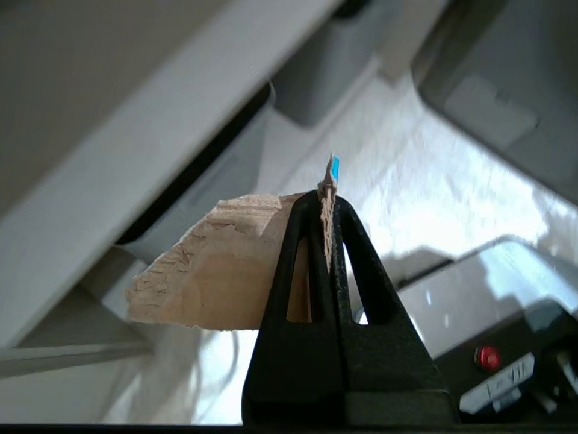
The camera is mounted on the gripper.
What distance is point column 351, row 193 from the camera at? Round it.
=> 32in.
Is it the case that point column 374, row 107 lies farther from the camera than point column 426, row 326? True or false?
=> true
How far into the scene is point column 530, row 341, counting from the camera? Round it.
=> The depth is 19in.
